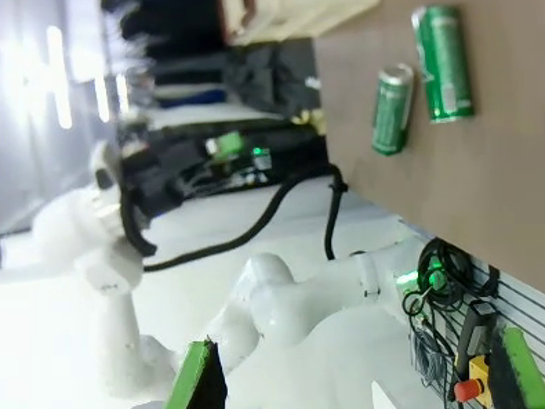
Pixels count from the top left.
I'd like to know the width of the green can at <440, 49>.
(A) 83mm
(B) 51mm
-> B
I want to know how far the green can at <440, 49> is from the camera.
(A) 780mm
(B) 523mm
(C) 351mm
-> B
